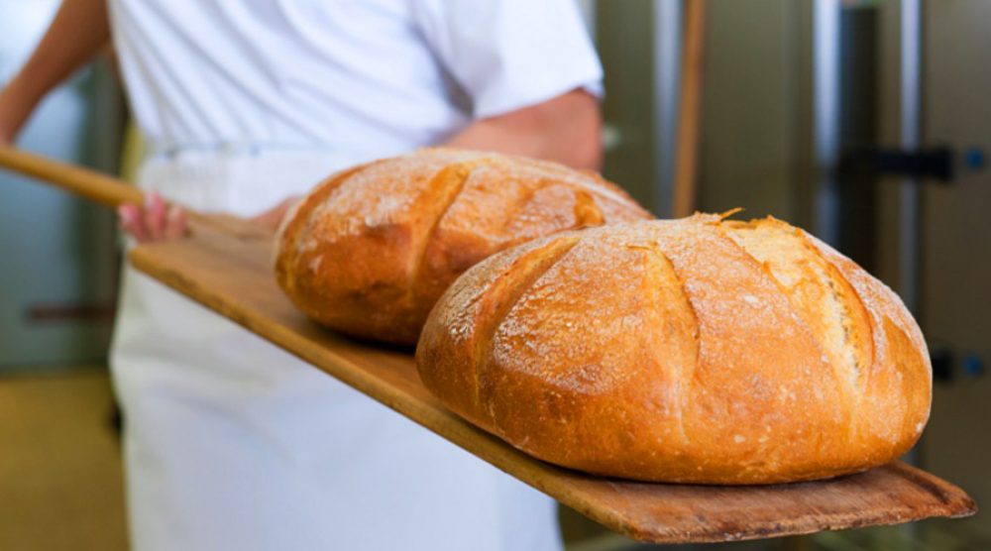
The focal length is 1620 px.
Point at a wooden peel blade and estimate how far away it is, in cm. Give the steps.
Position in the image: (583, 494)
Edge pixels: (131, 256), (969, 511)
Apparent span = √((969 − 131)² + (511 − 256)²) = 876 px
Physical span ≈ 50.7 cm
Distance from the camera = focal length × physical span / apparent span = 1620 × 50.7 / 876 = 93.8 cm
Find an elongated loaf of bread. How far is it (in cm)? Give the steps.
Position in the image: (682, 354)
Edge pixels: (420, 338), (928, 370)
Apparent span = √((928 − 420)² + (370 − 338)²) = 509 px
Physical span ≈ 29.4 cm
Distance from the camera = focal length × physical span / apparent span = 1620 × 29.4 / 509 = 93.6 cm
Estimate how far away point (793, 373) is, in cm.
91.9
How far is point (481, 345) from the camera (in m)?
0.991
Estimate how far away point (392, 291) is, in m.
1.154
